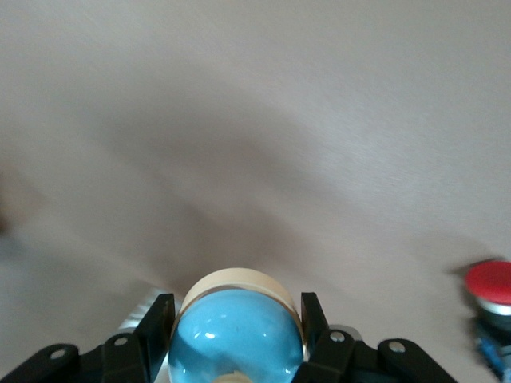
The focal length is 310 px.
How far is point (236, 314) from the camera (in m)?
0.12
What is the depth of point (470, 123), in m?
0.19
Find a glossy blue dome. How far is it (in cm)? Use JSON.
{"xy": [233, 330], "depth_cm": 11.7}
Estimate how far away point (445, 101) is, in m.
0.19
